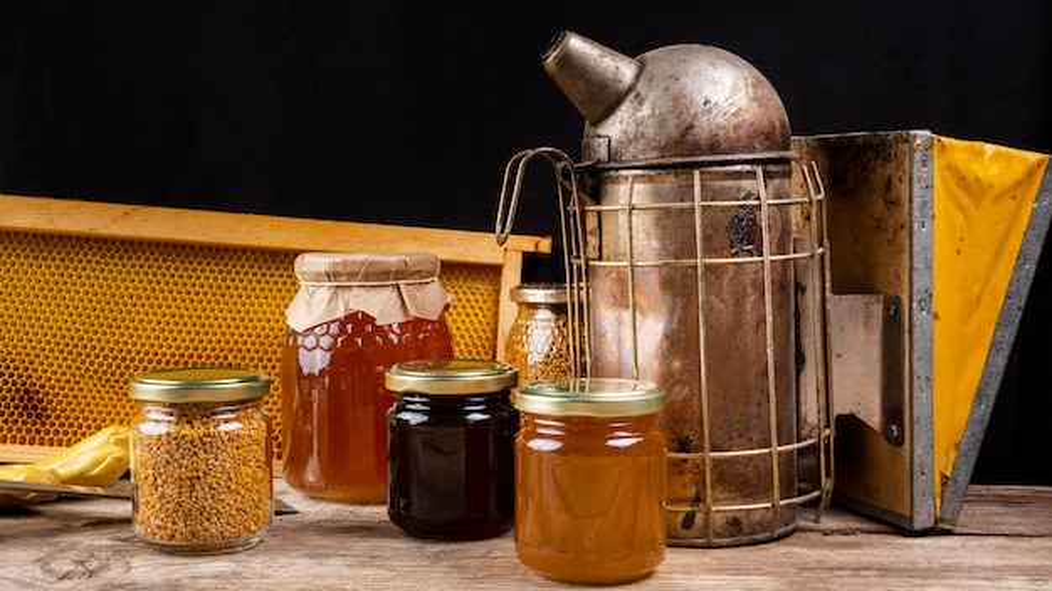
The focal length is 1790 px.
Depth of the jar of bee pollen at (200, 459) from the viewer? Roughly is fine. Answer: About 83 centimeters.
Which is the more distant of the honey inside jar at (352, 363) and the small honey jar at (590, 479)? Answer: Farther: the honey inside jar
how far is the small honey jar at (590, 479) from the smoker metal canister at (694, 269) in real life
Roughly is fine. Answer: Straight line: 12 centimeters.
please estimate depth for the dark honey jar at (451, 449)
Roughly is fine. Answer: 85 centimeters.
